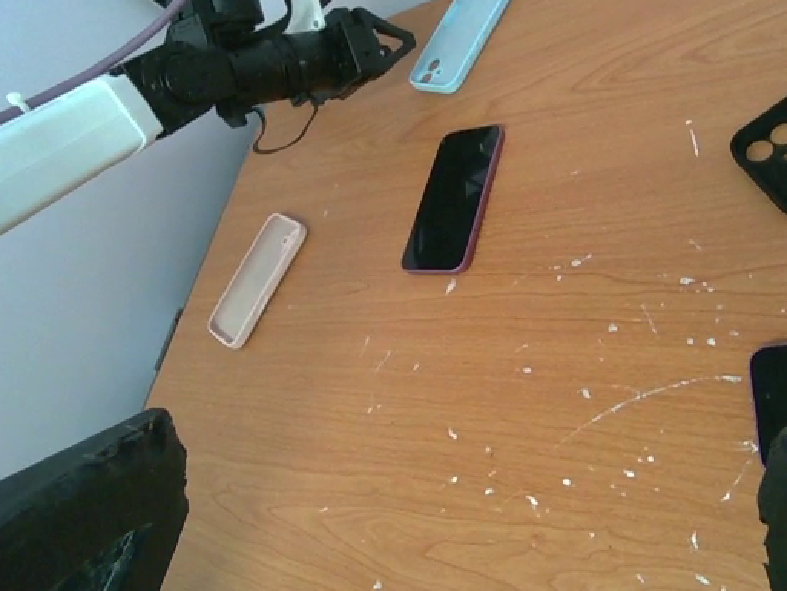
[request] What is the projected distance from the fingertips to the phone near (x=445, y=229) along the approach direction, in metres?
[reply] 0.397 metres
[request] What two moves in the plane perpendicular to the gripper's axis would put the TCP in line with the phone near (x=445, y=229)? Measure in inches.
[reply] 1.0 inches to the left and 6.4 inches down
